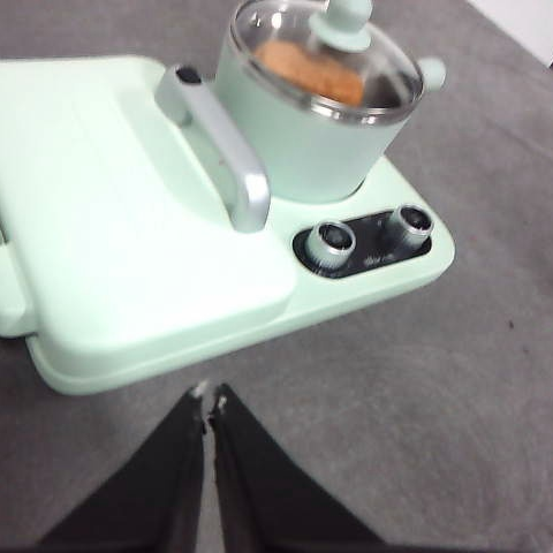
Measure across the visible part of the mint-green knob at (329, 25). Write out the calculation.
Real size ≈ 3.9 cm
Opposite edges: (310, 25), (365, 25)
Size in pixels = 365 - 310 = 55 px
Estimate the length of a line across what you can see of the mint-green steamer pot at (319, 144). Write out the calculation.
Real size ≈ 14.9 cm
Opposite edges: (231, 24), (384, 149)
Size in pixels = √((384 - 231)² + (149 - 24)²) = 198 px
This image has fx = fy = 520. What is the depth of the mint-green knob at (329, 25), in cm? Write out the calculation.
Distance = focal length × real size / size in pixels = 520 × 3.9 / 55 = 36.9 cm
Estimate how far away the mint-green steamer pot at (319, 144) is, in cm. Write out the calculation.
Distance = focal length × real size / size in pixels = 520 × 14.9 / 198 = 39.1 cm
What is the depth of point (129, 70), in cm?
42.9
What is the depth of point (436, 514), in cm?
35.3
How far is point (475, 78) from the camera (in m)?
0.772
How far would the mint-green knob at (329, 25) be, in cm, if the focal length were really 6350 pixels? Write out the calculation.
Distance = focal length × real size / size in pixels = 6350 × 3.9 / 55 = 450.3 cm
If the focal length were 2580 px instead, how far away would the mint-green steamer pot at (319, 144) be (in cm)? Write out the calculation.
Distance = focal length × real size / size in pixels = 2580 × 14.9 / 198 = 194.2 cm
